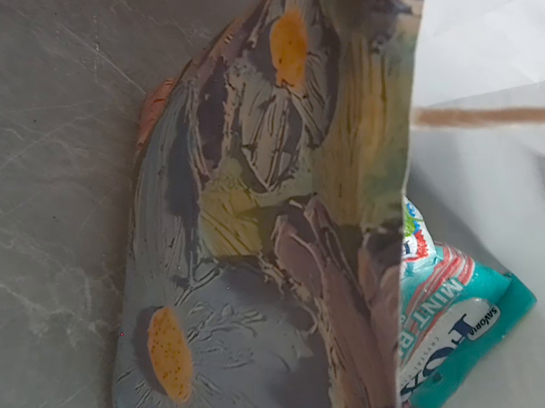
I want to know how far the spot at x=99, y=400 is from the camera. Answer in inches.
The depth is 12.7 inches.
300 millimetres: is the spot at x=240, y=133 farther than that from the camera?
no
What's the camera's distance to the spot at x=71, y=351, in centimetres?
Roughly 31.8 centimetres from the viewpoint.
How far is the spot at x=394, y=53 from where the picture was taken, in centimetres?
Maybe 7.8 centimetres.
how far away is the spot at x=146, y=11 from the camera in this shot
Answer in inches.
Roughly 13.3 inches.
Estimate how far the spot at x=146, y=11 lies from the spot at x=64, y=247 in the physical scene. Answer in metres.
That's roughly 0.153 metres.
